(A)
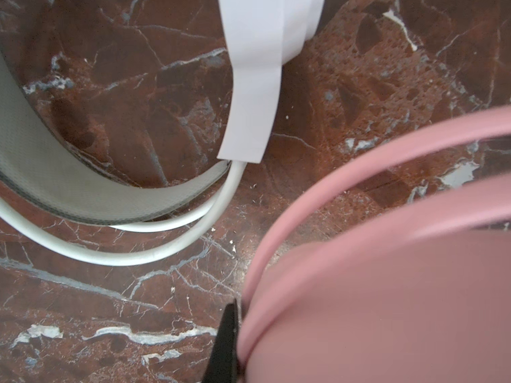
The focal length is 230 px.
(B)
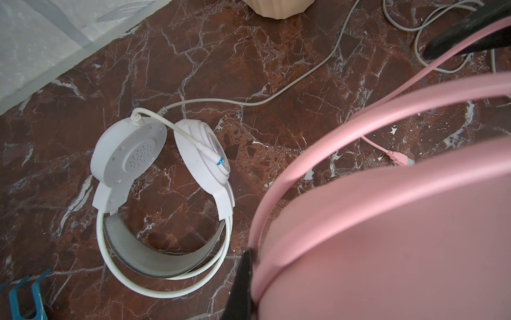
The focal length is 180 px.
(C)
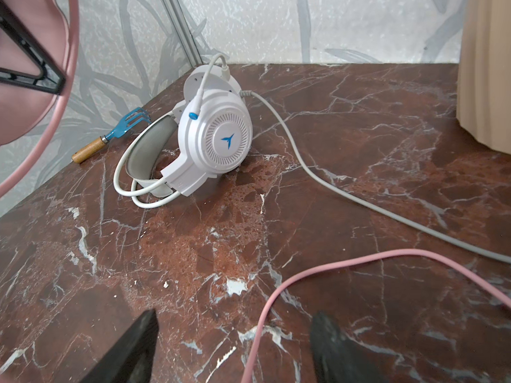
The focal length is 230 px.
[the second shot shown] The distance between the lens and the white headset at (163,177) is 0.289 m.
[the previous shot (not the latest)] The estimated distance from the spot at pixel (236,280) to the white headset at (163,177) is 0.258 m.
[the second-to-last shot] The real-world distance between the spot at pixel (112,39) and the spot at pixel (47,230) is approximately 0.312 m.
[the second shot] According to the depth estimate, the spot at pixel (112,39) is 0.314 m from the camera.
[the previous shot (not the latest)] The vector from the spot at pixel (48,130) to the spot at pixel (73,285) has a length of 0.235 m.
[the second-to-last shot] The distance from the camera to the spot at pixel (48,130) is 0.296 m.
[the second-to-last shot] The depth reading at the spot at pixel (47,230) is 0.282 m.
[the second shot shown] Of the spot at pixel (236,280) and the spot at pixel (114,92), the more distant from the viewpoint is the spot at pixel (114,92).
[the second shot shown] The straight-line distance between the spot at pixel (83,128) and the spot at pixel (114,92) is 0.074 m.
